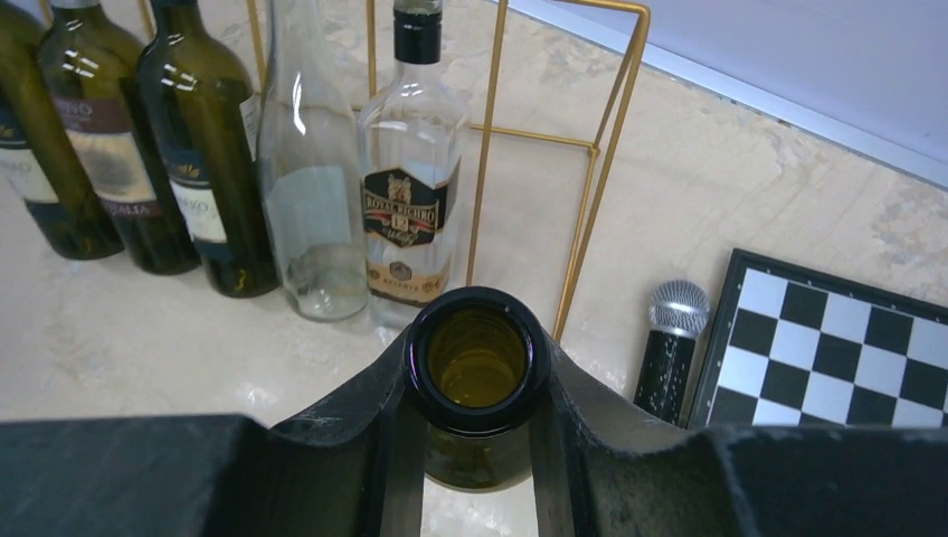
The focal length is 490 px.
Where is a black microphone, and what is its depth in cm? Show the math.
Position in the image: (671, 336)
Edges: (646, 344), (692, 355)
Size in pixels = √((692 − 646)² + (355 − 344)²) = 47 px
Physical size ≈ 3.9 cm
Distance = focal length × physical size ÷ size in pixels = 490 × 3.9 ÷ 47 = 40.7 cm
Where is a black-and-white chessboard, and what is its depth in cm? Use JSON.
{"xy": [839, 347], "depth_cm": 41.3}
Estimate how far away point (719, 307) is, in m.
0.427
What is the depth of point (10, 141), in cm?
38.0
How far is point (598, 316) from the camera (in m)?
0.455
